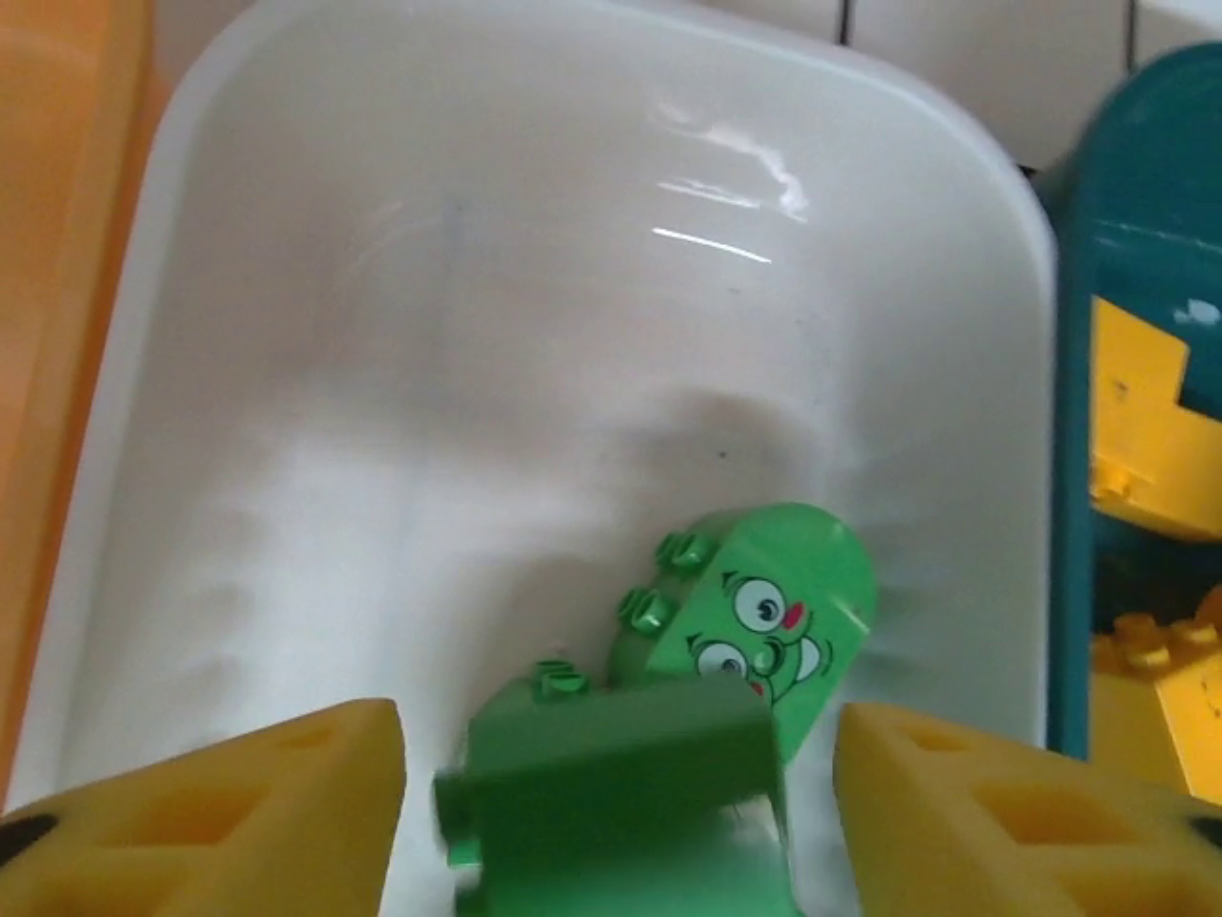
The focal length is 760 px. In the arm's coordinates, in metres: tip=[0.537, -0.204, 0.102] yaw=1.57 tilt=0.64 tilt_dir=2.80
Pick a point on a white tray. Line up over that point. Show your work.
White tray: pixel (478, 344)
Where the gripper would land: (538, 670)
Gap right in the picture ≈ -0.013 m
Gap up in the picture ≈ 0.074 m
Picture right, in the arm's axes = (cos(yaw), sin(yaw)) = (cos(1.57), sin(1.57)) = (0.001, 1.000)
Picture up, in the arm's axes = (-sin(yaw), cos(yaw)) = (-1.000, 0.001)
Move = gap right * picture right + gap up * picture up = -0.013 * (0.001, 1.000) + 0.074 * (-1.000, 0.001) = (-0.074, -0.013) m
New position = tip + move = (0.537, -0.204) + (-0.074, -0.013) = (0.463, -0.217) m
Length of the move = sqrt((-0.074)^2 + (-0.013)^2) = 0.075 m
Lined up before the move (within 0.02 m)? 0.075 >= 0.02, so no
